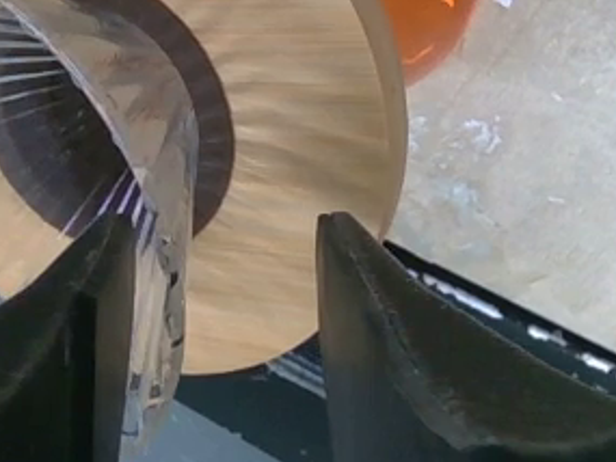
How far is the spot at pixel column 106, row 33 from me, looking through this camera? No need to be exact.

roughly 15 cm

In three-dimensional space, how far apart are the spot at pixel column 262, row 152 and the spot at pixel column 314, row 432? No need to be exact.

roughly 23 cm

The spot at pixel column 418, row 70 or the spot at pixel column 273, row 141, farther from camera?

the spot at pixel column 418, row 70

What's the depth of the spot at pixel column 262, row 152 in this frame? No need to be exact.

roughly 17 cm

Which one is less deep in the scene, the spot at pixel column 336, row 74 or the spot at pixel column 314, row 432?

the spot at pixel column 336, row 74

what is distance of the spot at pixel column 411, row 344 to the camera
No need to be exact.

roughly 9 cm

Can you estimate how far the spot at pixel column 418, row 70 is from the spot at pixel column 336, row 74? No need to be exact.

roughly 15 cm

